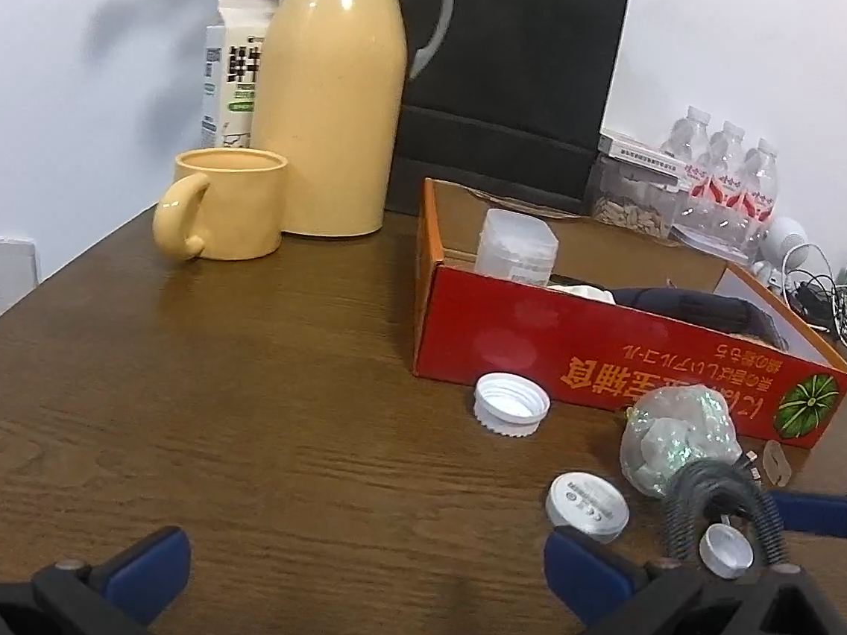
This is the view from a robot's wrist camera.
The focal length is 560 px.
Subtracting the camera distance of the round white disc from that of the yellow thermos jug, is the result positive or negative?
positive

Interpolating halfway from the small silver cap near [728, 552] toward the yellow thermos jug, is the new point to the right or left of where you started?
left

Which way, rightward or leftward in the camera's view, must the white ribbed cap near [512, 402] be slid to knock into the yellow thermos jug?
leftward

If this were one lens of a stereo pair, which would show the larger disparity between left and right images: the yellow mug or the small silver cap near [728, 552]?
the small silver cap

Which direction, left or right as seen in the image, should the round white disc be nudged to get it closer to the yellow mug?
left

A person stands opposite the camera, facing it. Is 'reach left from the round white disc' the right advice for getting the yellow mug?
no

